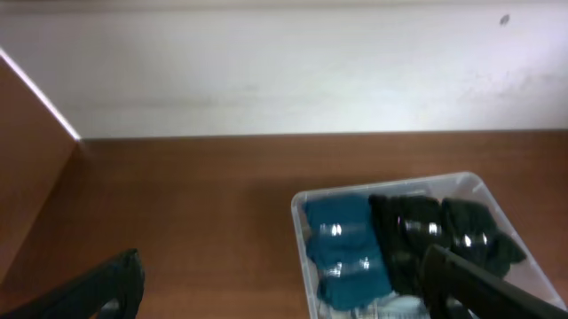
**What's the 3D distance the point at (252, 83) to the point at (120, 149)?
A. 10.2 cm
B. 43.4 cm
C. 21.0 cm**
B

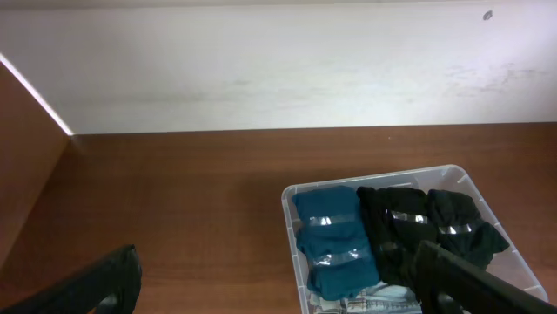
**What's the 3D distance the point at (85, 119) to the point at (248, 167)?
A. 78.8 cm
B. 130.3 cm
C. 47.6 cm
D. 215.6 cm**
C

